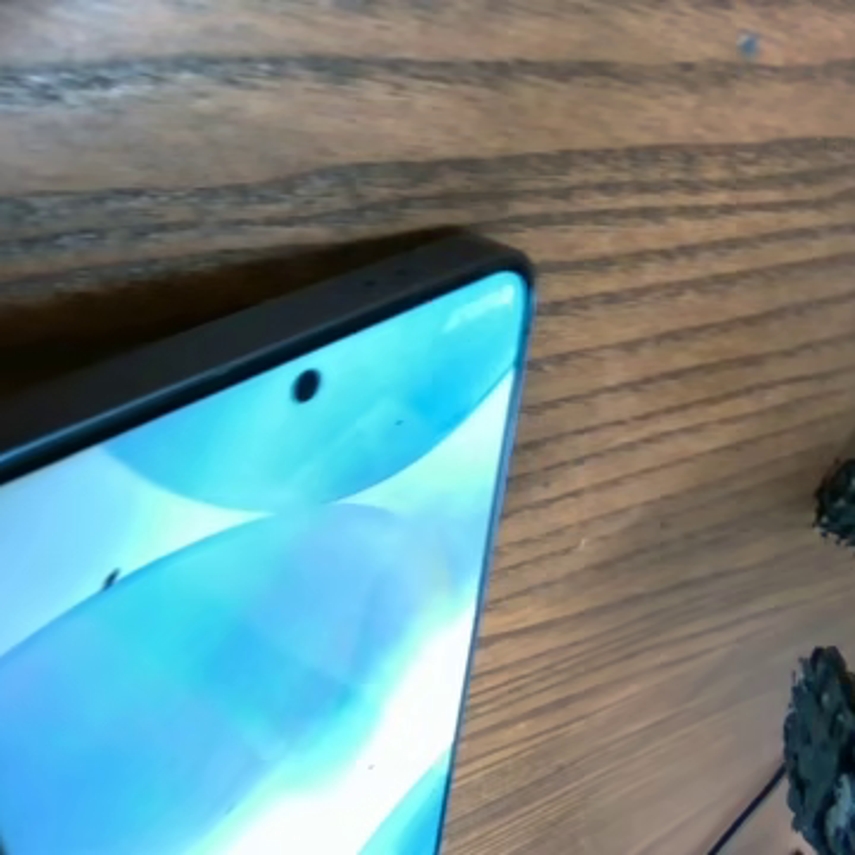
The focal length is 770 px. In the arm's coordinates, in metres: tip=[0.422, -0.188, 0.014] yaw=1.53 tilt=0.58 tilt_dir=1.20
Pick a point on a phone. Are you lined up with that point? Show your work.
Phone: pixel (165, 559)
Going straight down, the gripper lands at: (377, 630)
Offset right in the picture ≈ -0.024 m
Offset up in the picture ≈ 0.030 m
Picture right, in the arm's axes = (cos(yaw), sin(yaw)) = (cos(1.53), sin(1.53)) = (0.041, 0.999)
Picture up, in the arm's axes = (-sin(yaw), cos(yaw)) = (-0.999, 0.041)
Move = offset right × picture right + offset up × picture up = -0.024 × (0.041, 0.999) + 0.030 × (-0.999, 0.041) = (-0.031, -0.023) m
Goal = tip + move = (0.422, -0.188) + (-0.031, -0.023) = (0.391, -0.211) m
Distance to move = √((-0.031)² + (-0.023)²) = 0.039 m
Lined up (within 0.02 m)? 0.039 ≥ 0.02, so no
